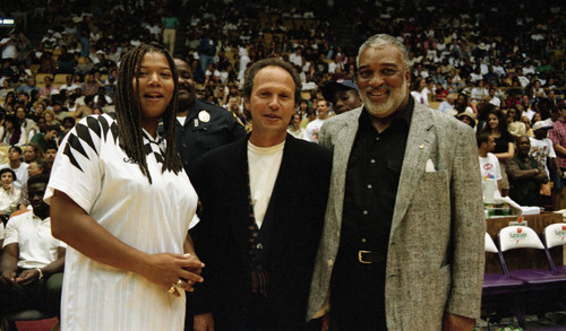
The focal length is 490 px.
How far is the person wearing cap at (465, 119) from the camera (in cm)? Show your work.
Endpoints: (456, 115), (476, 127)
Real size ≈ 31.4 cm
Apparent size = √((476 - 456)² + (127 - 115)²) = 23 px
Depth = focal length × real size / apparent size = 490 × 31.4 / 23 = 669.0 cm
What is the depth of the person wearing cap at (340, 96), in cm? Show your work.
Endpoints: (323, 97), (357, 86)
Real size ≈ 29.0 cm
Apparent size = √((357 - 323)² + (97 - 86)²) = 36 px
Depth = focal length × real size / apparent size = 490 × 29.0 / 36 = 394.7 cm
